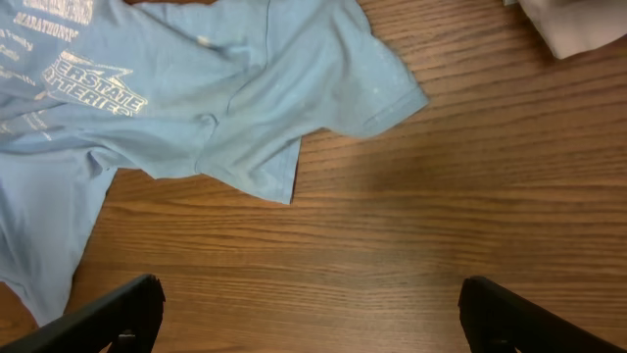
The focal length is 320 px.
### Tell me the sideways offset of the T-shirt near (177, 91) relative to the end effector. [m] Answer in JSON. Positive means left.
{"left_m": 0.130}

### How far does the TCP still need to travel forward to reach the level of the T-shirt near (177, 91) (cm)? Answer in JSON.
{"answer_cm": 23.9}

